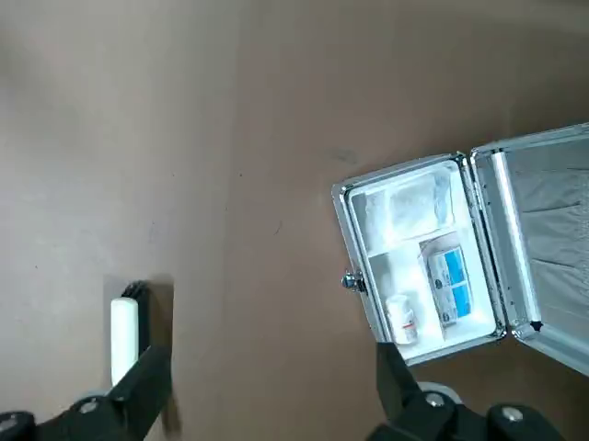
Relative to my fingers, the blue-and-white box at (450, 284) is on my right.
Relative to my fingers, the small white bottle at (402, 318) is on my right.
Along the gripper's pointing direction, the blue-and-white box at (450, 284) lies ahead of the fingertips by 31.6 cm.
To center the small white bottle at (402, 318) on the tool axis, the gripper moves 14.7 cm right and 10.6 cm down.
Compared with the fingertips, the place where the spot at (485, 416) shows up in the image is lower.
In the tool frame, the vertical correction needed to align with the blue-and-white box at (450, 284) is 6.6 cm down.
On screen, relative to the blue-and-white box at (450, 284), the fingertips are lower.
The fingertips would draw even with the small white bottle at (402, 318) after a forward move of 29.8 cm.
